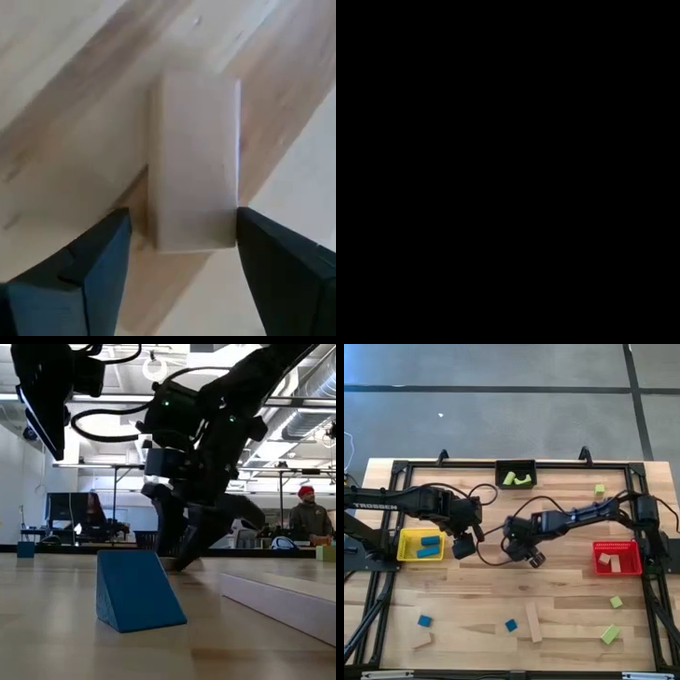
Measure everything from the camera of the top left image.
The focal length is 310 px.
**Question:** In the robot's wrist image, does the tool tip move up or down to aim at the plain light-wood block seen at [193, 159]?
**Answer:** Up

